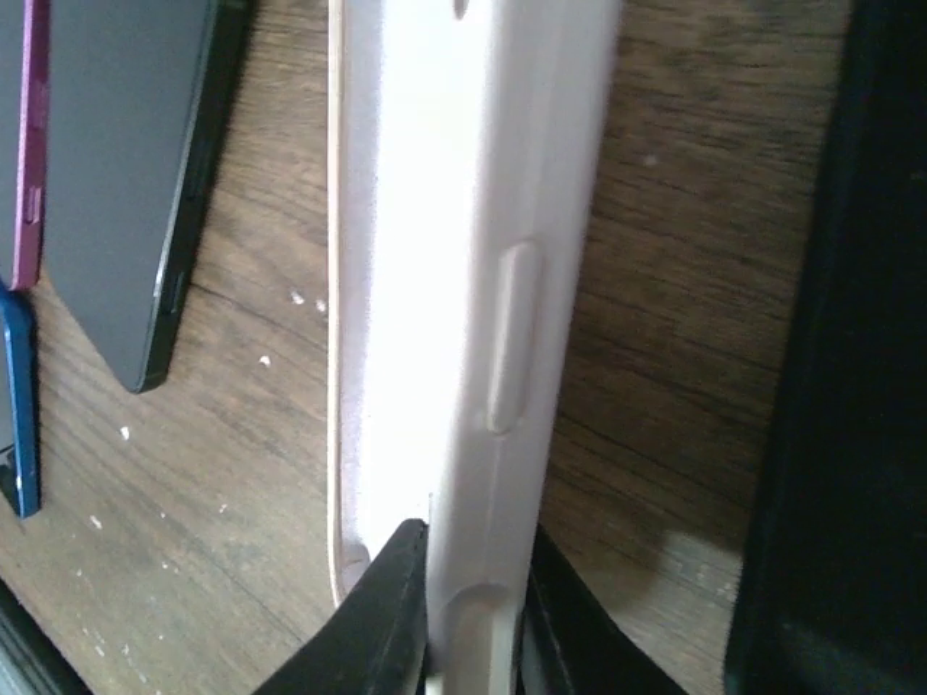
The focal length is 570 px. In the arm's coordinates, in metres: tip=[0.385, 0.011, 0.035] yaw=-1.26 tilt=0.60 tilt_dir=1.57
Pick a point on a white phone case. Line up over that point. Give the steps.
White phone case: at (413, 109)
Going straight down, the gripper lands at: (529, 496)
Error right in the picture ≈ -0.020 m
Error up in the picture ≈ 0.073 m
Picture right, in the arm's axes = (cos(yaw), sin(yaw)) = (cos(-1.26), sin(-1.26)) = (0.306, -0.952)
Picture up, in the arm's axes = (-sin(yaw), cos(yaw)) = (0.952, 0.306)
Move = error right × picture right + error up × picture up = -0.020 × (0.306, -0.952) + 0.073 × (0.952, 0.306) = (0.063, 0.041) m
Goal = tip + move = (0.385, 0.011) + (0.063, 0.041) = (0.448, 0.052) m
Distance to move = √(0.063² + 0.041²) = 0.075 m
Lined up before the move (within 0.02 m)? 0.075 ≥ 0.02, so no
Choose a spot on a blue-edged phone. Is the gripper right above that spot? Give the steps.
Blue-edged phone: at (21, 346)
Going straight down, the gripper lands at: (529, 496)
Error right in the picture ≈ -0.243 m
Error up in the picture ≈ -0.005 m (as if seen from straight overhead; perspective puts the point's pixel above the landing spot)
Picture right, in the arm's axes = (cos(yaw), sin(yaw)) = (cos(-1.26), sin(-1.26)) = (0.306, -0.952)
Picture up, in the arm's axes = (-sin(yaw), cos(yaw)) = (0.952, 0.306)
Move = error right × picture right + error up × picture up = -0.243 × (0.306, -0.952) + (-0.005) × (0.952, 0.306) = (-0.079, 0.230) m
Goal = tip + move = (0.385, 0.011) + (-0.079, 0.230) = (0.306, 0.241) m
Distance to move = √((-0.079)² + 0.230²) = 0.243 m
Lined up (within 0.02 m)? 0.243 ≥ 0.02, so no
